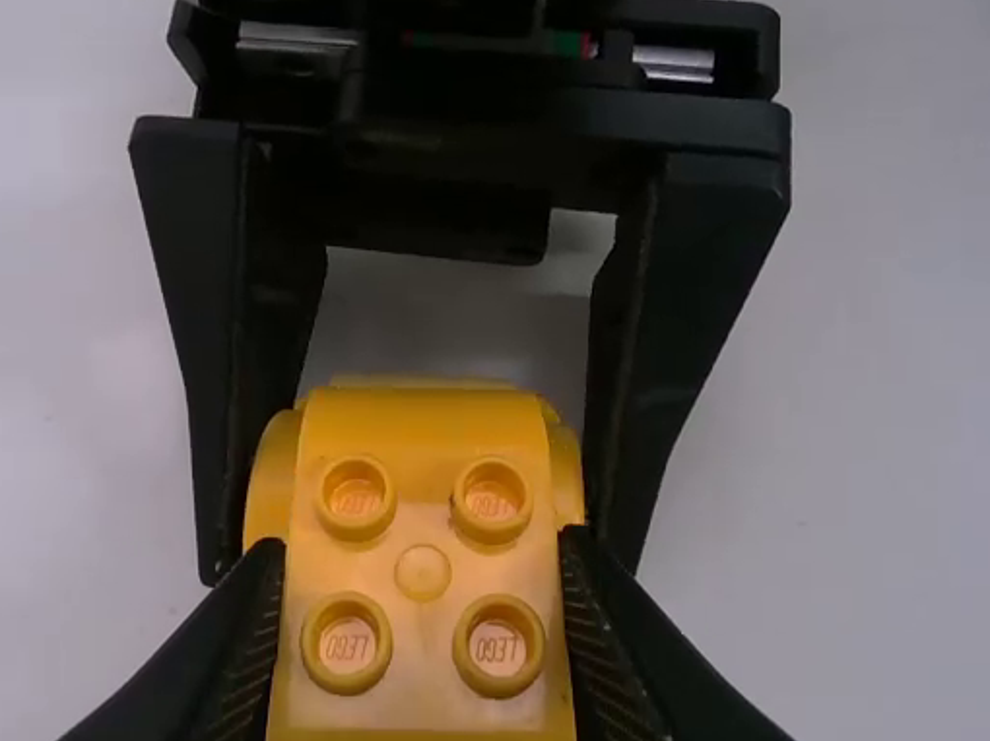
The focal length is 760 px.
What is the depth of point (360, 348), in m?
0.175
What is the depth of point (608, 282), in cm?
13.5
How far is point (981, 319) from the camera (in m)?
0.174
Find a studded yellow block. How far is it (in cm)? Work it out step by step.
Location: (416, 497)
Opposite edges: (286, 570), (558, 570)
Size in pixels = 558 - 286 = 272 px
True size: about 3.1 cm
Distance from the camera = focal length * true size / size in pixels = 760 * 3.1 / 272 = 8.7 cm
